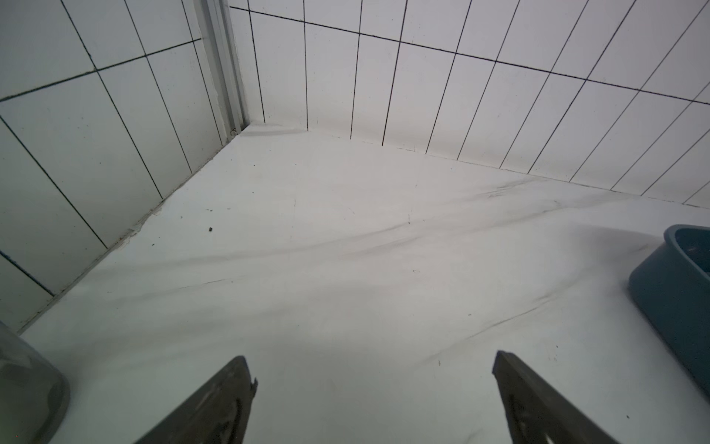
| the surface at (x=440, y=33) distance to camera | 32.8 centimeters |
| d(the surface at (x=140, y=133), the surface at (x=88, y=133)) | 5.1 centimeters |
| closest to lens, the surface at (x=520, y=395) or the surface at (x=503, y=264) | The surface at (x=520, y=395) |
